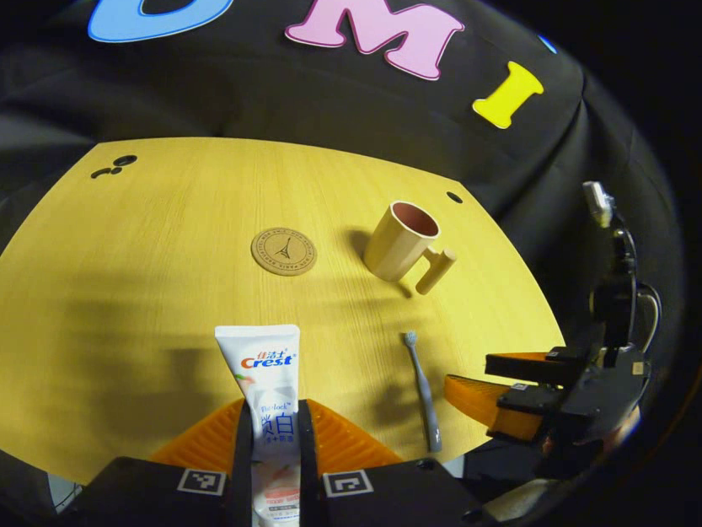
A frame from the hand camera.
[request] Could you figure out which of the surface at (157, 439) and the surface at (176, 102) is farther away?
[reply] the surface at (176, 102)
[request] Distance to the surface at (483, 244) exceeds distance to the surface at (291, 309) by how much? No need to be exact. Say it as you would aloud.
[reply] three hundred thirty-four millimetres
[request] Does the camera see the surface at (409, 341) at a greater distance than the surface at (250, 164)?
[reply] nope
